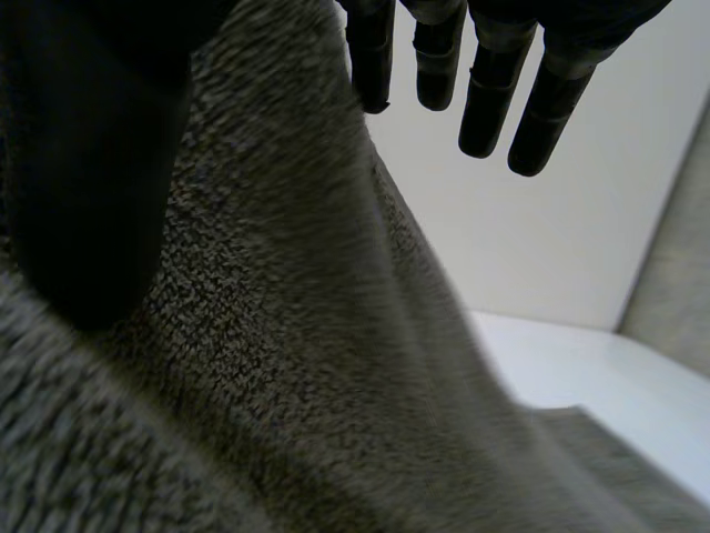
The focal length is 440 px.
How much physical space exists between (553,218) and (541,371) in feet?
0.81

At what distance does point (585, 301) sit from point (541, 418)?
1.160ft

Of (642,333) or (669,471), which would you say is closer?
(669,471)

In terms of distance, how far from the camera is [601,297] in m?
0.69

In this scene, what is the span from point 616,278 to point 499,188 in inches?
10.08

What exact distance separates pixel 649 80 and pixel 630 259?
0.861 ft

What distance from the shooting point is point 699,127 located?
64.4cm

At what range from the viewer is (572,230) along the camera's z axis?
2.140 ft

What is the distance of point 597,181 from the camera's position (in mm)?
637

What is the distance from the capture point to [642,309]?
69.1 cm

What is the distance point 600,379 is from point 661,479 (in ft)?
0.59

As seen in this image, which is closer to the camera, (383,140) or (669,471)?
(669,471)

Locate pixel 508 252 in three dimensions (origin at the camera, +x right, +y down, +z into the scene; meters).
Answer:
(0.232, -0.015, 0.644)

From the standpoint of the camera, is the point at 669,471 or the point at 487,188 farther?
the point at 487,188

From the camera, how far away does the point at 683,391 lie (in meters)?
0.53

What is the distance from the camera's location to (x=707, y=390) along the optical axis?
1.775 ft

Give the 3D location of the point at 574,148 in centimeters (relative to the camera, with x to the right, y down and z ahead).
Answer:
(31.7, -16.3, 61.7)

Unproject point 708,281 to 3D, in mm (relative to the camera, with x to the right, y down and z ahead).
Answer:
(495, 26, 599)

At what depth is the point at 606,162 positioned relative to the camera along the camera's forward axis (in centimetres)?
63.1

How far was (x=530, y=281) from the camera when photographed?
662mm

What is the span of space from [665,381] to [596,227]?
0.23m
